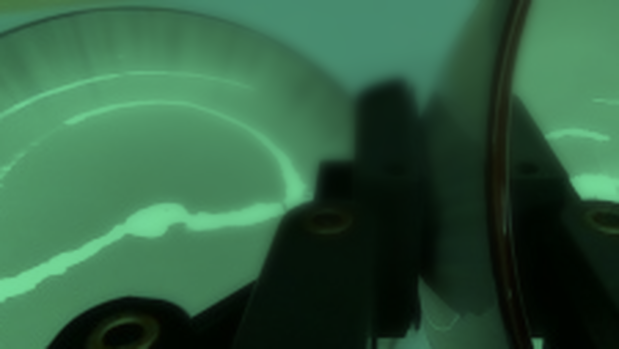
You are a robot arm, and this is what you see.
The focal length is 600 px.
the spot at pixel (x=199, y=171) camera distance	252 mm.
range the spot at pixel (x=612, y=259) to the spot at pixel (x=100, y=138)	216 mm.
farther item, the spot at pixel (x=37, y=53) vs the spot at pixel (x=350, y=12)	The spot at pixel (x=350, y=12).
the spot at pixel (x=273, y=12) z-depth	298 mm.
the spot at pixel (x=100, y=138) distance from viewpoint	245 mm.
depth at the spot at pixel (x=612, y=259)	63 mm.
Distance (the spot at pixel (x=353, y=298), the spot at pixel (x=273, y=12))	255 mm.
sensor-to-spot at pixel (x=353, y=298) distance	62 mm.
